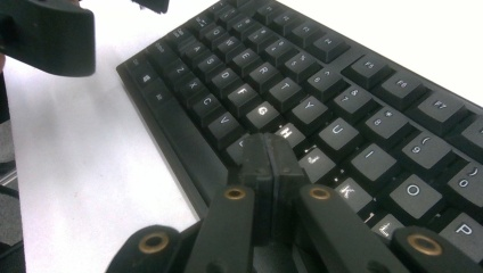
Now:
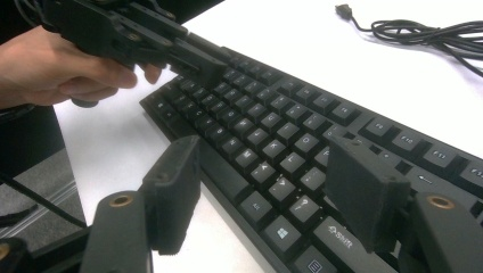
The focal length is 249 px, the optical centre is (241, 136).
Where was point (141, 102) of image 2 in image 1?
[119, 69]
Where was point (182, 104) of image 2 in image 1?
[181, 80]
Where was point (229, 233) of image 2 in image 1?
out of view
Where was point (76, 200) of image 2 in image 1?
hidden
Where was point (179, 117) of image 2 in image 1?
[175, 104]
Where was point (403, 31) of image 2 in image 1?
out of view
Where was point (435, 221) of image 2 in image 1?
on the gripper
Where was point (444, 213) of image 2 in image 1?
on the gripper
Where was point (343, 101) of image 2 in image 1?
[481, 111]
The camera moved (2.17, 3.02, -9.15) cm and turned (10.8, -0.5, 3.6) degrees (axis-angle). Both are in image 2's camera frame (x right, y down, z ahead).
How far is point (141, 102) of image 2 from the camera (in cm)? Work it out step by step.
Same point in image 1: (119, 69)
Lens distortion: small
Without the rotation = (119, 69) rotated by (-10.8, 0.5, -3.6) degrees = (123, 125)
Parallax in y = 125 - 102 = 23 px
Pixels from centre = 125 - 136 = -11 px
Depth = (focal length * move down - pixels from centre * move ahead) / parallax = (249 * 3.02 - (-11) * (-9.15)) / 23 = (751.98 - 100.65) / 23 = 651.33 / 23 = 28.3 cm
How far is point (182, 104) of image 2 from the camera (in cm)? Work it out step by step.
Same point in image 1: (181, 80)
Lens distortion: small
Without the rotation = (181, 80) rotated by (-10.8, 0.5, -3.6) degrees = (183, 132)
Parallax in y = 132 - 104 = 28 px
Pixels from centre = 132 - 136 = -4 px
Depth = (focal length * move down - pixels from centre * move ahead) / parallax = (249 * 3.02 - (-4) * (-9.15)) / 28 = (751.98 - 36.6) / 28 = 715.38 / 28 = 25.5 cm
